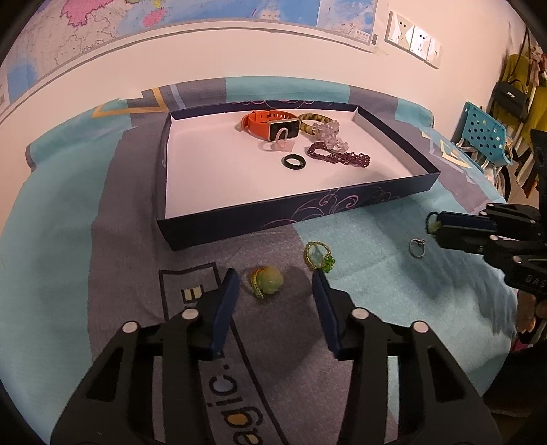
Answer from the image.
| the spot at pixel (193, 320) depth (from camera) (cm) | 7.1 |
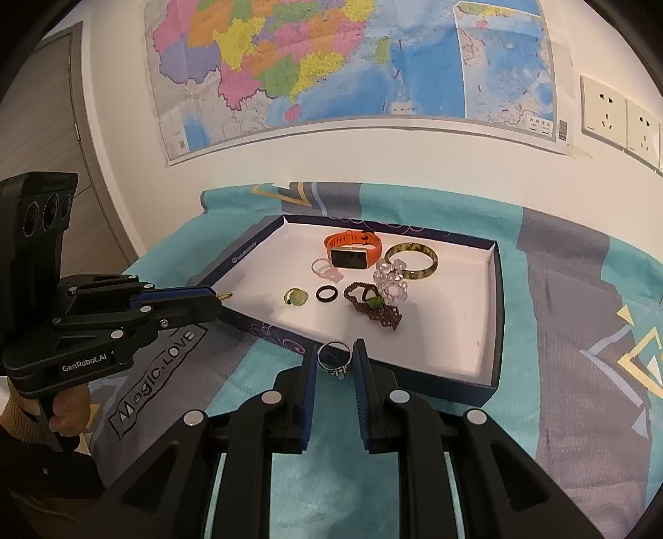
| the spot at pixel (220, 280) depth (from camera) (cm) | 28.4 |
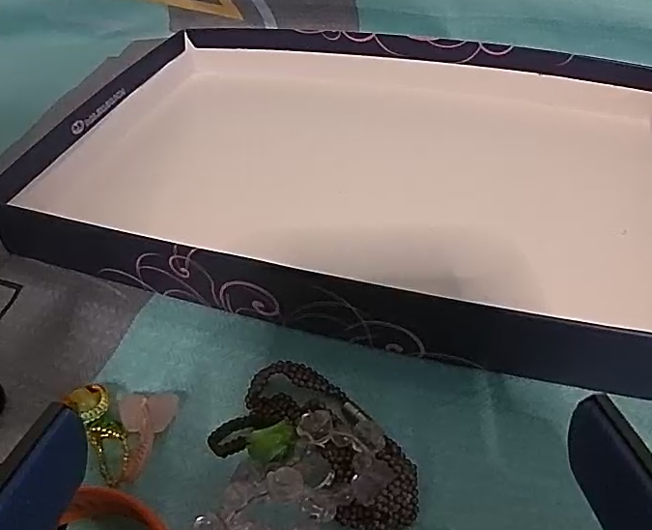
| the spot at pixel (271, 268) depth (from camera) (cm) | 18.7 |
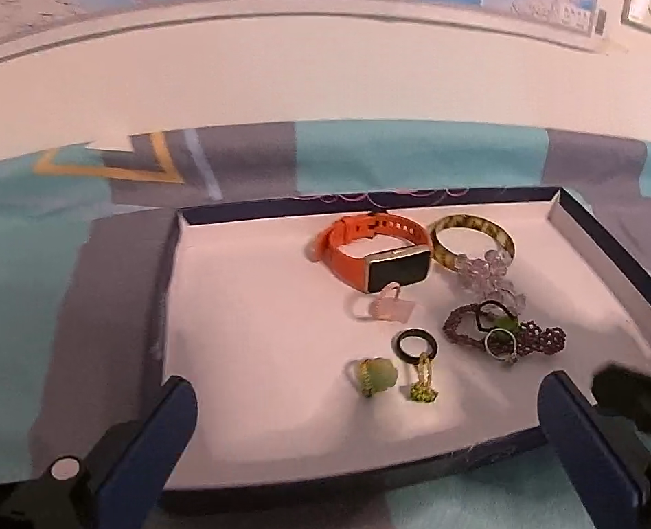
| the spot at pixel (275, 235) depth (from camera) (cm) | 28.2 |
